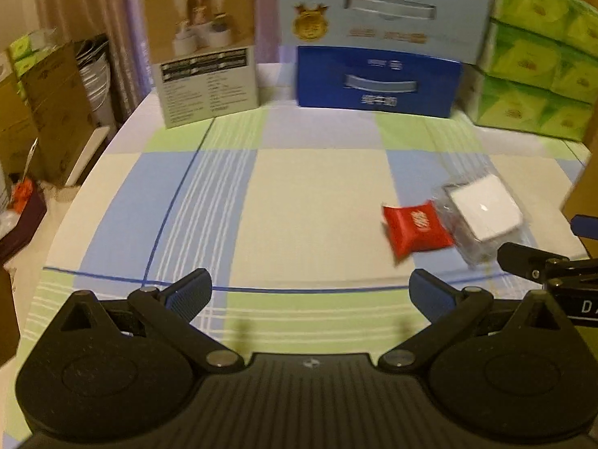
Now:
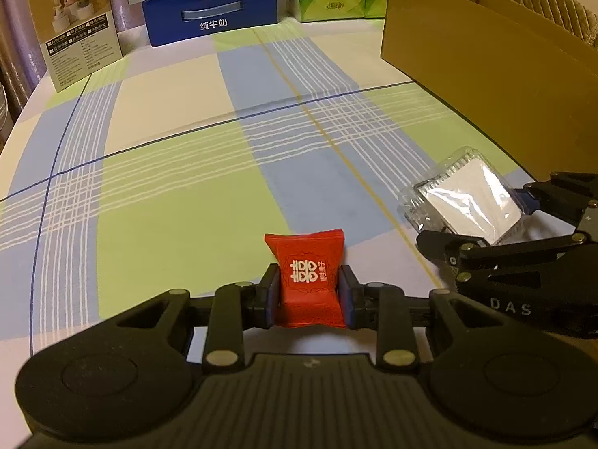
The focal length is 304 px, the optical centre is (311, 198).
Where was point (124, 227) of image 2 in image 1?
hidden
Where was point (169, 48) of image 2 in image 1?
[320, 115]
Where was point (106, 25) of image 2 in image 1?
[244, 62]
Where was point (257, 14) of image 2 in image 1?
[431, 102]
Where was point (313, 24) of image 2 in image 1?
[488, 131]
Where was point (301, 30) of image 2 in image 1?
[477, 138]
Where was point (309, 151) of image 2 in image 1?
hidden
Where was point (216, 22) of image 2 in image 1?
[383, 99]
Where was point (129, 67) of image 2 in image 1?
[267, 130]
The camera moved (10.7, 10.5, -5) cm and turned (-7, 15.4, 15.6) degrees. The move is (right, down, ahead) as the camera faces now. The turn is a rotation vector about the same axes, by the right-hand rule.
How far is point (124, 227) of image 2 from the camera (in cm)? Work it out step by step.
Match in image 1: hidden, so can't triangulate
Estimated depth ≈ 19.9 cm
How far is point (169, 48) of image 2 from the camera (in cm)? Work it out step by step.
Match in image 1: (320, 115)
Lens distortion: too large to triangulate
Estimated depth ≈ 40.5 cm
